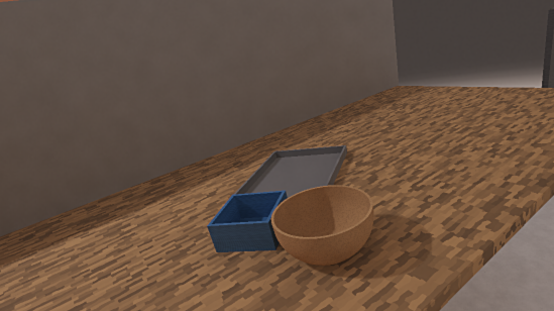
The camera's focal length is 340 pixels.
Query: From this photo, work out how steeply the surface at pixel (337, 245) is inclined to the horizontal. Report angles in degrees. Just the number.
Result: 83
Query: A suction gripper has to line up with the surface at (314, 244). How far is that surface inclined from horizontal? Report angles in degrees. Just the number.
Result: 88
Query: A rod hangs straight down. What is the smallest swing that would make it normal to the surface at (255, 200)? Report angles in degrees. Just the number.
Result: 90
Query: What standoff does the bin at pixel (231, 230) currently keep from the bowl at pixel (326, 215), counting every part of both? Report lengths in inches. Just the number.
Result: 0.5
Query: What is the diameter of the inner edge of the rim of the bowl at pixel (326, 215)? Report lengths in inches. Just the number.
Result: 6.5
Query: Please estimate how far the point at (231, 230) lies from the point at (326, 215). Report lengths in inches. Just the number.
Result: 7.2
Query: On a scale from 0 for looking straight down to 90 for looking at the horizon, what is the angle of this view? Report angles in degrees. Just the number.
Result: 71
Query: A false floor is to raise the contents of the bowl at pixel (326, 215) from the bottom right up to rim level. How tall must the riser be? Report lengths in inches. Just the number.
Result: 3.0
